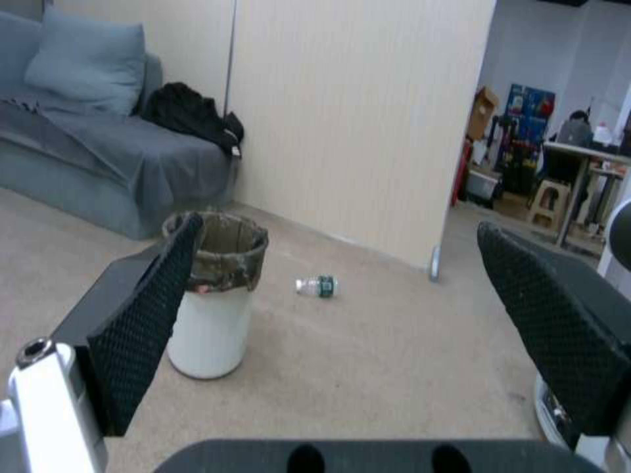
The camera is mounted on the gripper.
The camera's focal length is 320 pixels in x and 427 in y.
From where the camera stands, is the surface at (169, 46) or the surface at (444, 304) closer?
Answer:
the surface at (444, 304)
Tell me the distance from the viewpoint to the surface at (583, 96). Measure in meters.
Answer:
roughly 6.88 meters
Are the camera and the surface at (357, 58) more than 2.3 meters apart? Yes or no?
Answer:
no
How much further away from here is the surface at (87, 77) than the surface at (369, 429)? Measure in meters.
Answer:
roughly 0.92 meters
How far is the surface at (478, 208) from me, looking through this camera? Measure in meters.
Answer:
roughly 4.07 meters
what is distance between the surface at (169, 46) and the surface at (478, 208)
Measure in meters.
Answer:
roughly 3.67 meters
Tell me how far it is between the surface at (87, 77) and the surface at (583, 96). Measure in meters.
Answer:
roughly 8.83 meters
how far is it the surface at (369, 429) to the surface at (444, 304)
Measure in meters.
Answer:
roughly 0.84 meters
